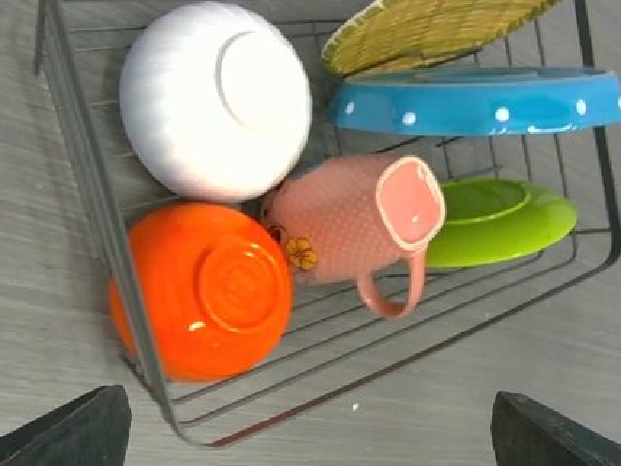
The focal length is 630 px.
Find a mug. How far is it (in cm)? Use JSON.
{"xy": [356, 215], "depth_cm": 35.1}
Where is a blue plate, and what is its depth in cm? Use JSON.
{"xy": [521, 99], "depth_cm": 33.6}
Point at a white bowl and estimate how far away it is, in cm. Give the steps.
Position in the image: (214, 89)
Endpoints: (170, 12), (261, 194)
Size in the image = √((261 - 170)² + (194 - 12)²) = 203 px
Physical size ≈ 10.8 cm
Depth = focal length × physical size / size in the image = 630 × 10.8 / 203 = 33.5 cm
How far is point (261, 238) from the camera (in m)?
0.365
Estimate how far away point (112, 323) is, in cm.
38.3
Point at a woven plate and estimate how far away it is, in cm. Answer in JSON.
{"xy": [440, 16], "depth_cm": 41.0}
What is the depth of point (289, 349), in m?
0.459
